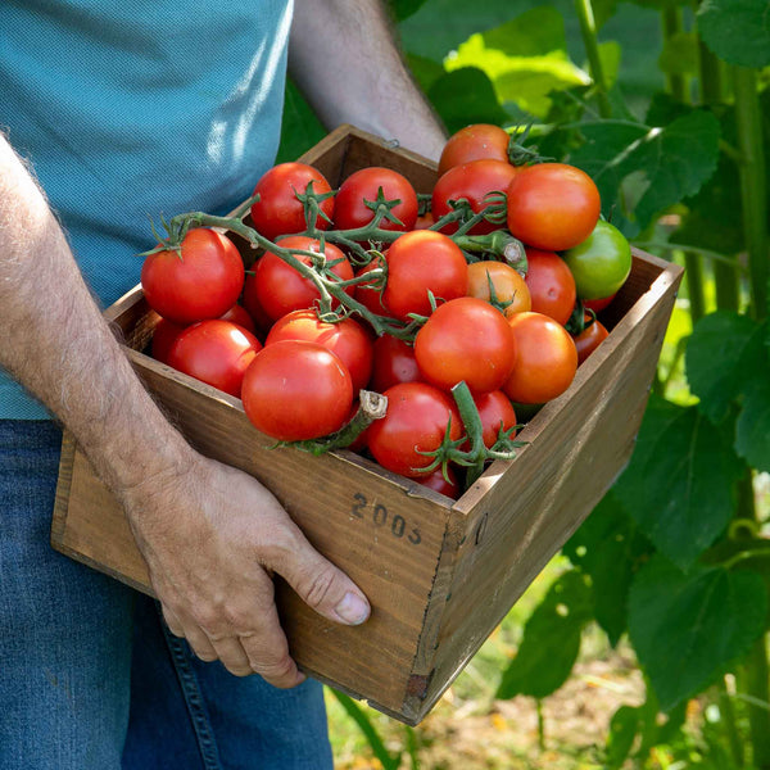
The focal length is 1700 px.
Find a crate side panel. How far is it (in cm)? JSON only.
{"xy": [548, 493], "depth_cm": 125.8}
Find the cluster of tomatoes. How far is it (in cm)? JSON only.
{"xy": [395, 303], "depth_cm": 120.4}
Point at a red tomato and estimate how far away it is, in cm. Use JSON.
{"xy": [297, 390], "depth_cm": 109.5}
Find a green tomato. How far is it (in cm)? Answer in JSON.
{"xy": [599, 262], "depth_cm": 127.8}
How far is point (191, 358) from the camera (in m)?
1.188
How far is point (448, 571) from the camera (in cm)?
111.6
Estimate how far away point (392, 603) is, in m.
1.160
